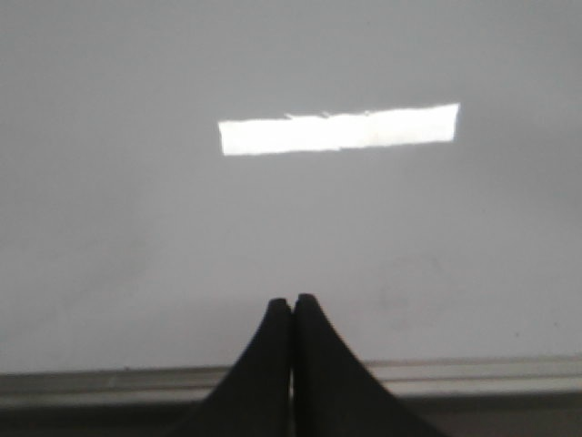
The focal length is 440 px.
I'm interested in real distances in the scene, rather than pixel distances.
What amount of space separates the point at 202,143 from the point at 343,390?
9.05 inches

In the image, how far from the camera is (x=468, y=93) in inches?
11.25

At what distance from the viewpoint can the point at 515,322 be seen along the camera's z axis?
0.241 meters

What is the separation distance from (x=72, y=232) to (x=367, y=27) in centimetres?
23.1

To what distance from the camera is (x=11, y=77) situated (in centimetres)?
30.2

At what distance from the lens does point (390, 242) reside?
0.257m

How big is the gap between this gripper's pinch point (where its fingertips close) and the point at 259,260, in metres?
0.141

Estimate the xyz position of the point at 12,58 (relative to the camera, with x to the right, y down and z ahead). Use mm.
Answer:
(-194, -103, 307)

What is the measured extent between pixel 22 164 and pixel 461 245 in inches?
10.69

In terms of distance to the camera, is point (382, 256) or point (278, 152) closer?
point (382, 256)

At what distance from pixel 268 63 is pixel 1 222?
0.633 feet

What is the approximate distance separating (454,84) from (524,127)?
50 mm

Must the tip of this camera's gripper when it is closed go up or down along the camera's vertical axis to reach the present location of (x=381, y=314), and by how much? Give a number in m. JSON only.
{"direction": "down", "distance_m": 0.026}

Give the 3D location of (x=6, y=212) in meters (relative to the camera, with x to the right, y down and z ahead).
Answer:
(-0.174, 0.002, 0.271)

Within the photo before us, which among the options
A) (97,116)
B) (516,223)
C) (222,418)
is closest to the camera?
(222,418)

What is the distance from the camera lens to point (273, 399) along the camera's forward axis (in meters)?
0.070

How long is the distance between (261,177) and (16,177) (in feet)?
0.499

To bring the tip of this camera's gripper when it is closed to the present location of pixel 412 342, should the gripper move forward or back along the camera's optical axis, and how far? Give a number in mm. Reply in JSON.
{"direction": "forward", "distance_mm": 122}

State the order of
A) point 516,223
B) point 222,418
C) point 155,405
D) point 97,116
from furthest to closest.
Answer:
point 97,116 > point 516,223 > point 155,405 > point 222,418

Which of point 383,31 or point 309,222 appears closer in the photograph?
point 309,222

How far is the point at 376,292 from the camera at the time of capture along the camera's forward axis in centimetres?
24.8

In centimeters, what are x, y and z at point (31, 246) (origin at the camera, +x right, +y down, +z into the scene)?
(-15.5, 2.2, 26.4)

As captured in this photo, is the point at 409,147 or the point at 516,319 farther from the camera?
the point at 409,147

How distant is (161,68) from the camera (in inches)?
11.83

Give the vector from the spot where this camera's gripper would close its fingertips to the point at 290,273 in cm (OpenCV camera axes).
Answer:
(-0.3, 0.5, 13.6)

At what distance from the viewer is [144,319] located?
24.8 centimetres

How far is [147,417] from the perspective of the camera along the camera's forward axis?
238 millimetres
